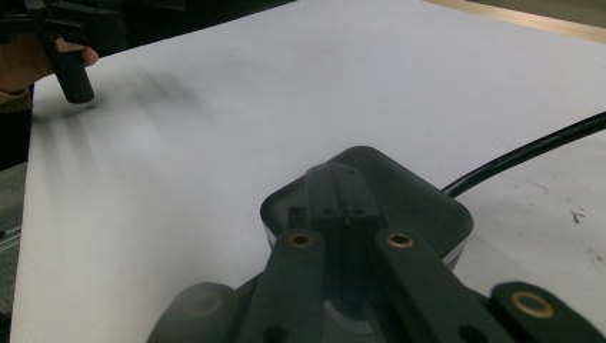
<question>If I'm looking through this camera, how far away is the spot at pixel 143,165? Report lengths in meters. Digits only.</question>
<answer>0.237</answer>
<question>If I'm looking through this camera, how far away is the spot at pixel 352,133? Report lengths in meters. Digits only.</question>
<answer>0.238</answer>
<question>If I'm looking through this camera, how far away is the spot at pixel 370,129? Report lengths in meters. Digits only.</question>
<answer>0.239</answer>
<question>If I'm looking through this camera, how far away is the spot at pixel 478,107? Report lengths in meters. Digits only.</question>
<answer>0.243</answer>
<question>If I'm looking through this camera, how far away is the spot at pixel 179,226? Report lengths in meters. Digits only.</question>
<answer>0.190</answer>
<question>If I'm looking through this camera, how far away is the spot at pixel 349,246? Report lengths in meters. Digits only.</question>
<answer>0.077</answer>
